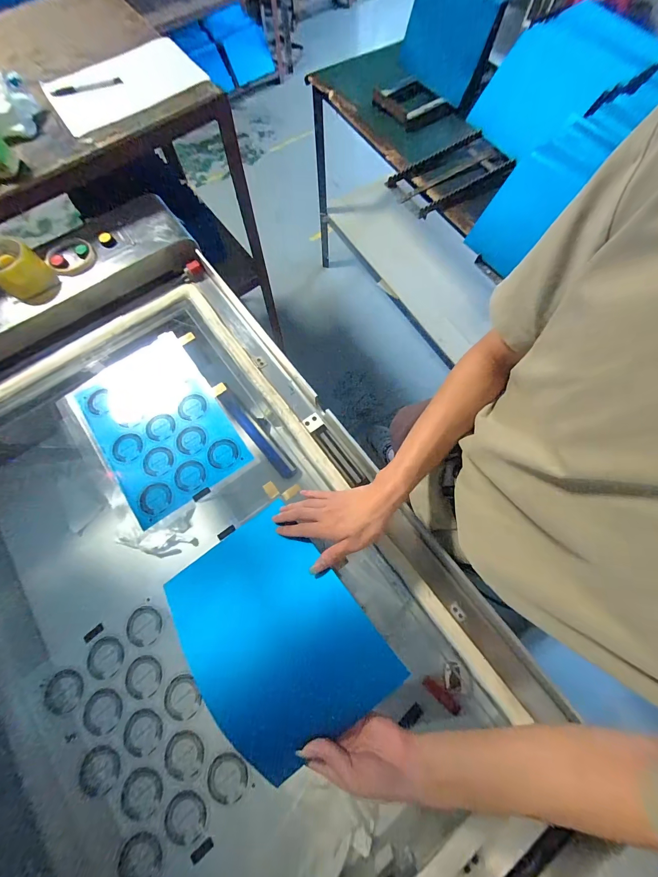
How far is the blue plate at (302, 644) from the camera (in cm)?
44.3
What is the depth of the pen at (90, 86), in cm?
67.3
